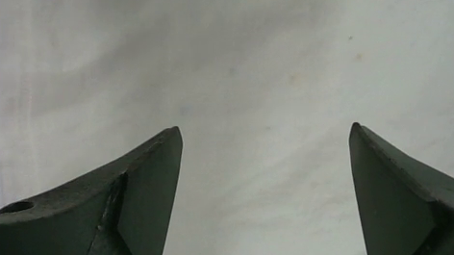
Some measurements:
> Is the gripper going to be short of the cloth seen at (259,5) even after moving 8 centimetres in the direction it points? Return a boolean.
True
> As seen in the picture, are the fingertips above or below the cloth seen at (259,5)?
Below
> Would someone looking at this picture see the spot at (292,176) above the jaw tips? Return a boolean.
False
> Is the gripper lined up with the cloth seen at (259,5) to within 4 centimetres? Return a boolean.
True
